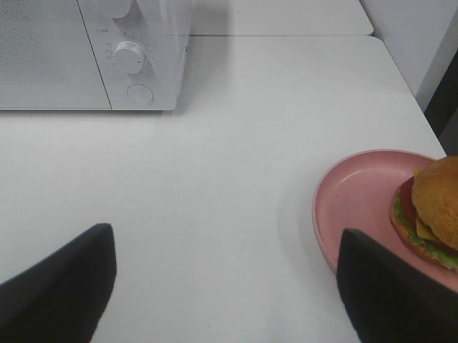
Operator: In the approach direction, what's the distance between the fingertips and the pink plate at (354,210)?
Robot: 9.8 inches.
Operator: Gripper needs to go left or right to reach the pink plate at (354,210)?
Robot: Right.
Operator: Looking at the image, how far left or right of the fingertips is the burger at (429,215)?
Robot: Right by 7.4 inches.
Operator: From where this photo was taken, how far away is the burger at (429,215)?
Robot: 13.1 inches.
